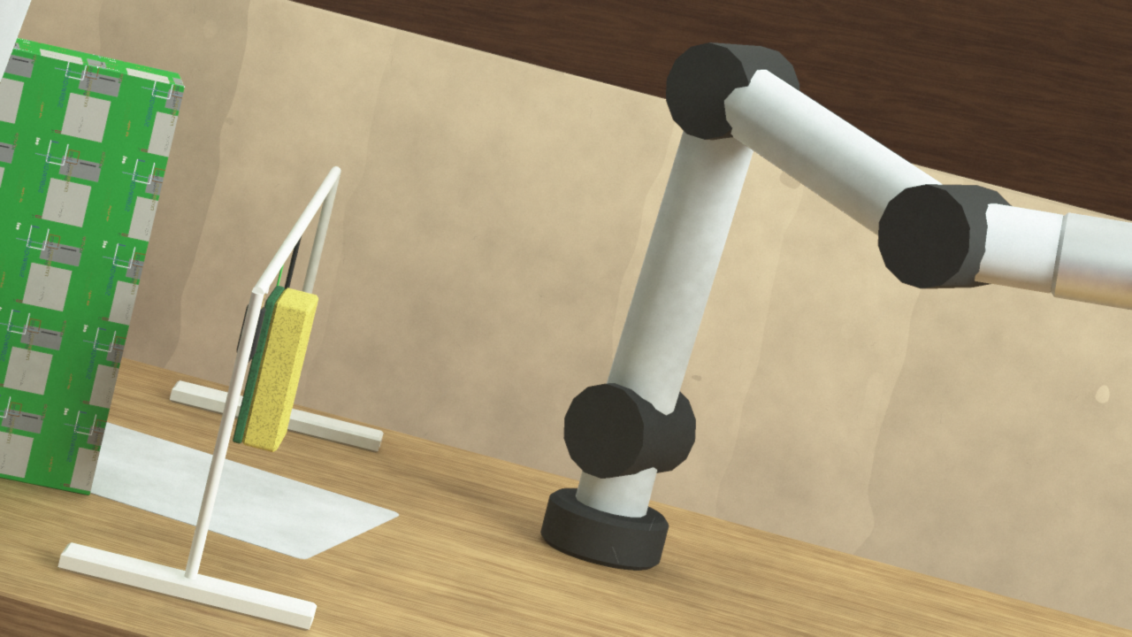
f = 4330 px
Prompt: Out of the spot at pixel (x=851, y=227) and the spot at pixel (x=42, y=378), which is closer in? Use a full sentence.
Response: The nearer to the camera, of the spot at pixel (x=851, y=227) and the spot at pixel (x=42, y=378), is the spot at pixel (x=42, y=378).

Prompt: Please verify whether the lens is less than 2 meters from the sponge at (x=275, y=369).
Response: no

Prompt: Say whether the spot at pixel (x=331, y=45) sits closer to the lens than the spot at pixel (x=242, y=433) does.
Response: no

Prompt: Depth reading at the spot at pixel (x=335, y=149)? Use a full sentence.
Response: The distance from the camera to the spot at pixel (x=335, y=149) comes out to 3.5 meters.

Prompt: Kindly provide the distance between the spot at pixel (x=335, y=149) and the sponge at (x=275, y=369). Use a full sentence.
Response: A string stretched from the spot at pixel (x=335, y=149) to the sponge at (x=275, y=369) would measure 0.8 meters.

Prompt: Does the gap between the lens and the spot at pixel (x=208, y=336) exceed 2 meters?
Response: yes

